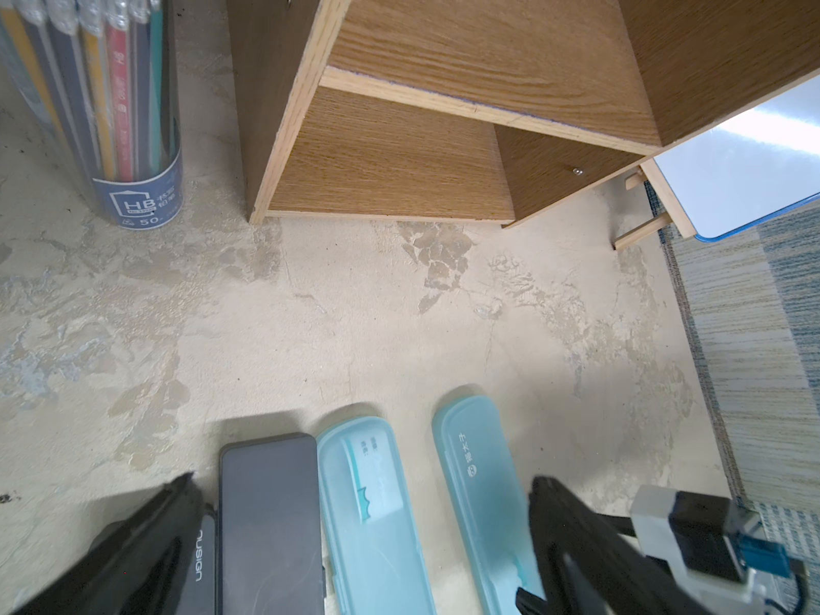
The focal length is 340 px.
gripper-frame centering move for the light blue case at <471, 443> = 9.8 centimetres to the right / 17.6 centimetres down
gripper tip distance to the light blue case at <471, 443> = 26.5 centimetres
